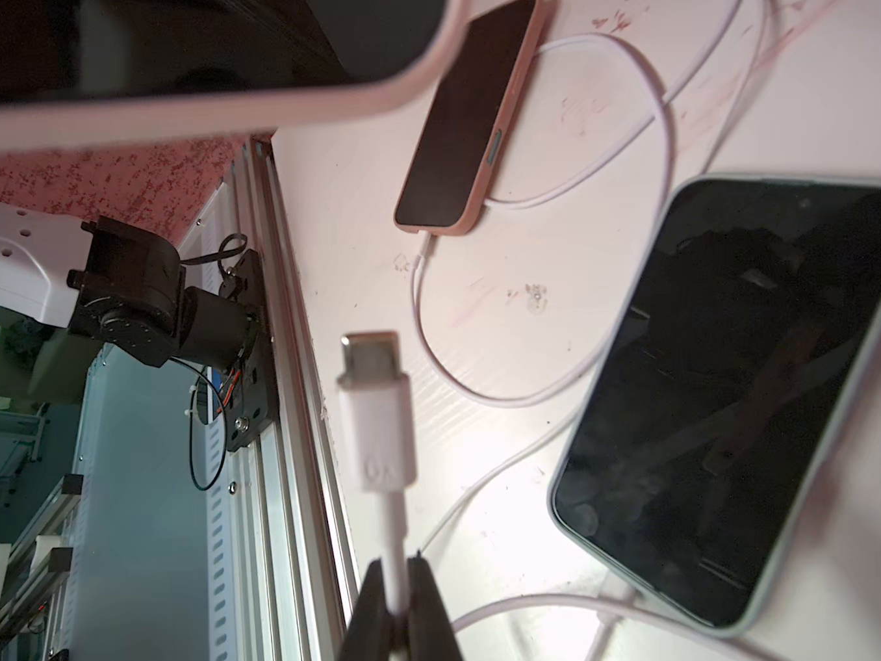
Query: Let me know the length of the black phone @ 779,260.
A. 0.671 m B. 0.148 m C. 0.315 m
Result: B. 0.148 m
